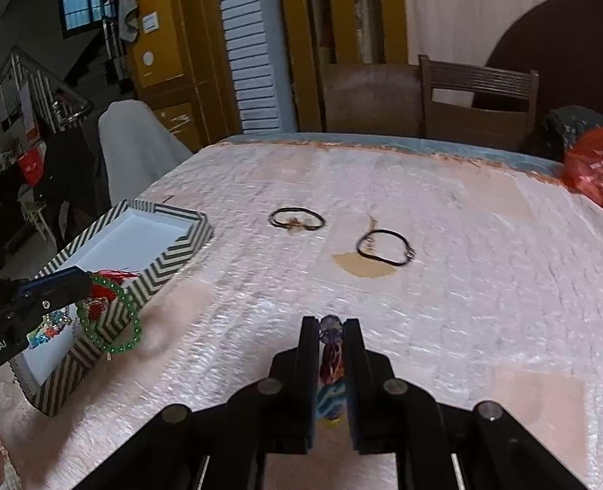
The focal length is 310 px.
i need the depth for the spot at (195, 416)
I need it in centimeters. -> The camera sees the spot at (195, 416) at a depth of 6.7 cm.
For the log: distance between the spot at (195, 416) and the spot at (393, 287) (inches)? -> Taking depth into account, the spot at (195, 416) and the spot at (393, 287) are 10.3 in apart.
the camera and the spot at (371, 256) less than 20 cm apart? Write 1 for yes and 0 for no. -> 0
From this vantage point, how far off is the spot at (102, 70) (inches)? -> In this image, the depth of the spot at (102, 70) is roughly 110.2 in.
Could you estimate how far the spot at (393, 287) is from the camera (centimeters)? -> From where the picture was taken, the spot at (393, 287) is about 29.9 cm away.
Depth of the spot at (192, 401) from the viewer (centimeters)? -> Seen from the camera, the spot at (192, 401) lies at a depth of 22.7 cm.
